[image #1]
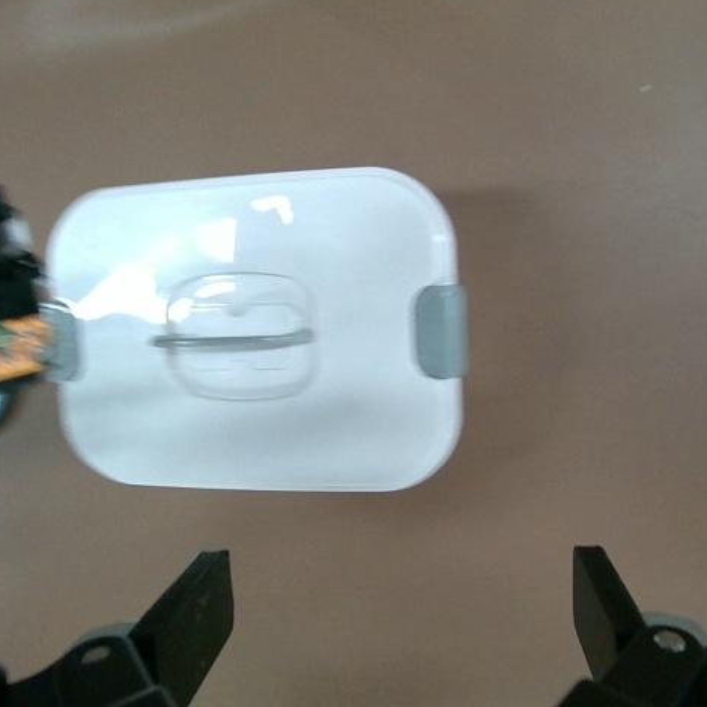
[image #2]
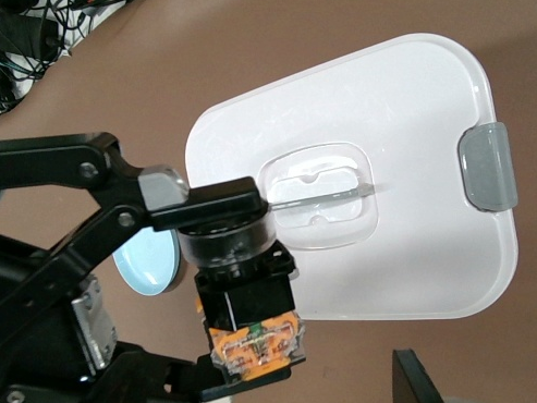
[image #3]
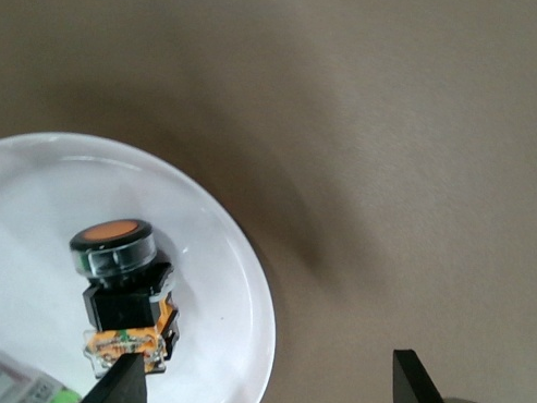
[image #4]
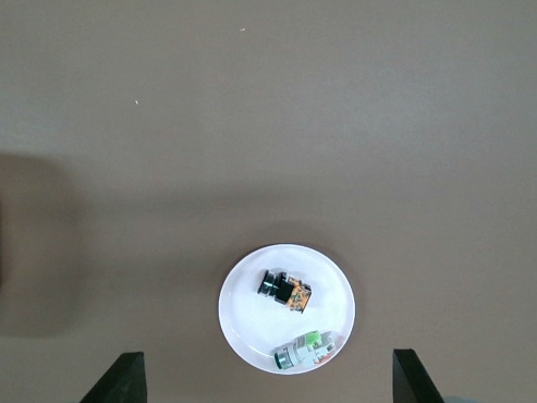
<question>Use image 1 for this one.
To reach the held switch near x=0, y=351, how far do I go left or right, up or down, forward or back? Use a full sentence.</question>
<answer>I can touch the held switch near x=0, y=351 with my fingertips by moving 25.5 centimeters left, 3.6 centimeters up and 19.5 centimeters forward.</answer>
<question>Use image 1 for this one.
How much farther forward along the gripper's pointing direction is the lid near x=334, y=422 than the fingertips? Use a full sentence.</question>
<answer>The fingertips would draw even with the lid near x=334, y=422 after a forward move of 27.9 centimeters.</answer>
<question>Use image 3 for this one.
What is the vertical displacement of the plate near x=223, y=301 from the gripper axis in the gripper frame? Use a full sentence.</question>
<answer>In the gripper frame, the plate near x=223, y=301's up/down displacement from the approach line is 0.6 centimeters up.</answer>
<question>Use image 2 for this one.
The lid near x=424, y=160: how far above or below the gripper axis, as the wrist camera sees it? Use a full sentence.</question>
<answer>In the wrist camera image, the vertical offset of the lid near x=424, y=160 from the gripper's pointing line is 7.5 centimeters up.</answer>
